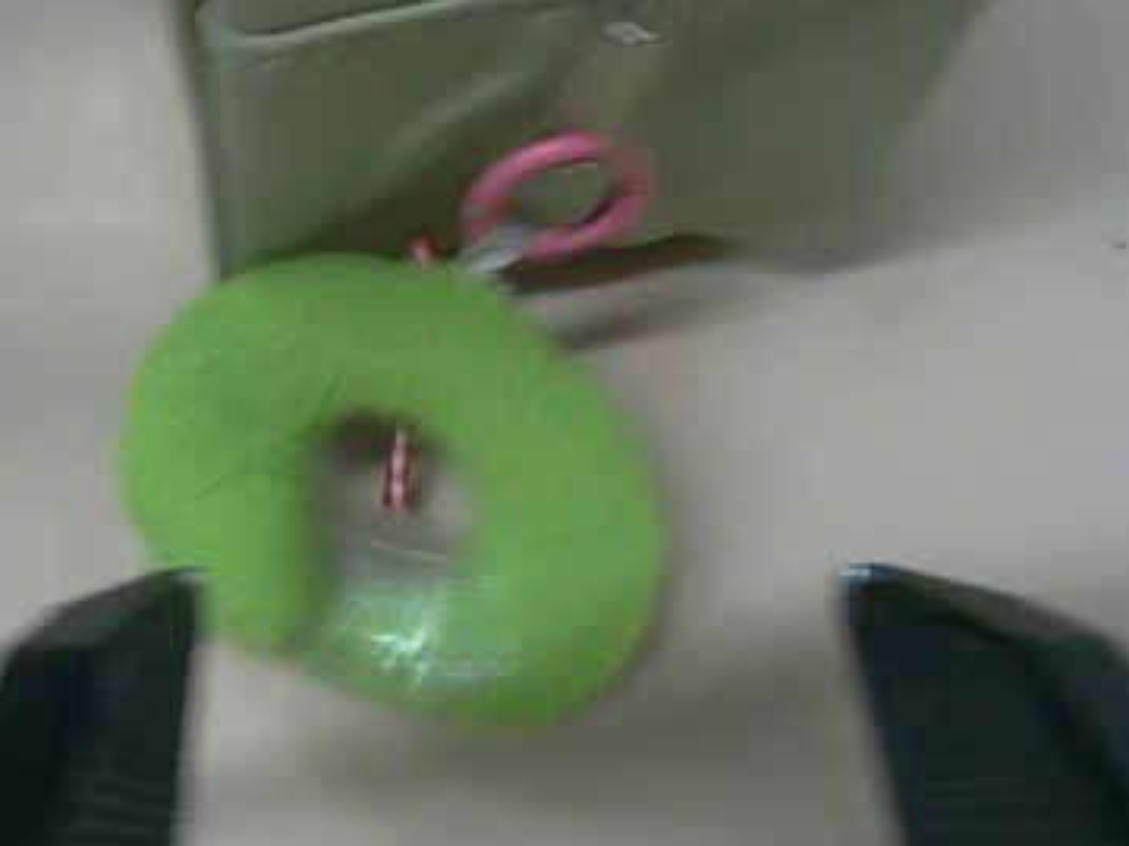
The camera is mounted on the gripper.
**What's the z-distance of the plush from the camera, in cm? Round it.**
17 cm

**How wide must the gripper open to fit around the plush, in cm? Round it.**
7 cm

